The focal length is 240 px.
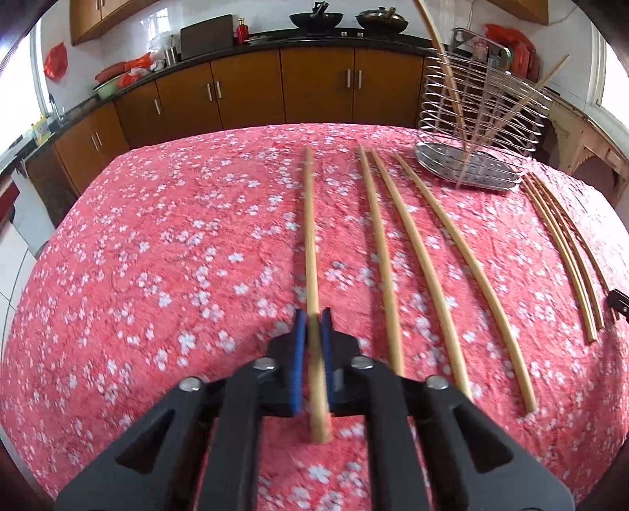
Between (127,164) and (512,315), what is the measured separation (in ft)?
1.599

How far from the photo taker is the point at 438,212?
18.0cm

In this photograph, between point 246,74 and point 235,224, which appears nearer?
point 235,224

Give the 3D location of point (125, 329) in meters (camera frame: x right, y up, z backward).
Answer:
(-0.127, -0.050, -0.122)

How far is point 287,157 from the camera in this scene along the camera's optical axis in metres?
0.243

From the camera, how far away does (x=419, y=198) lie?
0.645 ft

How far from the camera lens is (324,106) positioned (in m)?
1.140

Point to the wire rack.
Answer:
[480, 130]

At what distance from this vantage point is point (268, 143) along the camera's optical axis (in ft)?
0.883

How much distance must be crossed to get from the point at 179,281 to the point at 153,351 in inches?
2.04

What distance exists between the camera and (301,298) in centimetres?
13.9

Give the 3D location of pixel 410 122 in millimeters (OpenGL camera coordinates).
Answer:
(563, 774, -1179)

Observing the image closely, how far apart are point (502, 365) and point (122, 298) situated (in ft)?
0.853

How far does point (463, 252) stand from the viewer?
153 mm

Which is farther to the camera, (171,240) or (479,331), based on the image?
(171,240)

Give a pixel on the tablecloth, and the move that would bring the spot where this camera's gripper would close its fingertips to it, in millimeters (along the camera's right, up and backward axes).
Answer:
[157,244], offset (-128, 44, -39)

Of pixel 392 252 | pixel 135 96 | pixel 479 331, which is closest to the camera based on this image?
pixel 479 331

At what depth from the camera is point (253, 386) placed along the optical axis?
2.58 inches

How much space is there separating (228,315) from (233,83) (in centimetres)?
134.3
